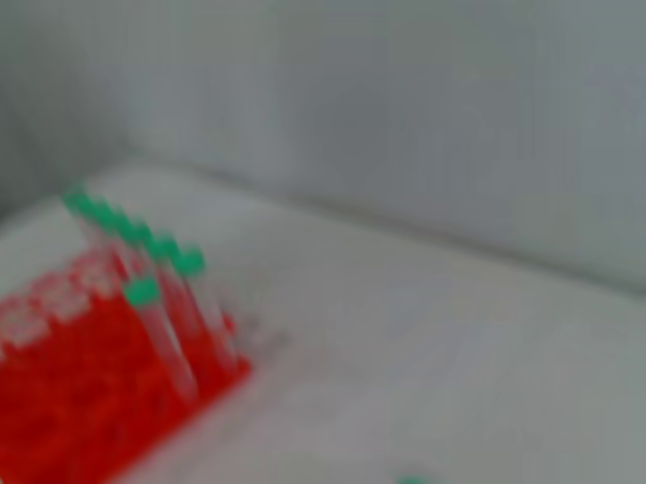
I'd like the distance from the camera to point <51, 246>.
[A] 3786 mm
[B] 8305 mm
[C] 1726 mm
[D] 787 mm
D
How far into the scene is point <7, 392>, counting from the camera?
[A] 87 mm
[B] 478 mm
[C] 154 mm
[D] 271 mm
B
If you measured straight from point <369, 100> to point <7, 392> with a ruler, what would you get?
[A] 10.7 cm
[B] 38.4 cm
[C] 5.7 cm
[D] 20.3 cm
B
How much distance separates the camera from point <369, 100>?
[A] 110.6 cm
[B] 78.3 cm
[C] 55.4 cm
C
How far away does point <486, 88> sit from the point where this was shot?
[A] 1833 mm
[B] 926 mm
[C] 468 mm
C
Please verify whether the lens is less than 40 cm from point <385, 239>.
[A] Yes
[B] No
B
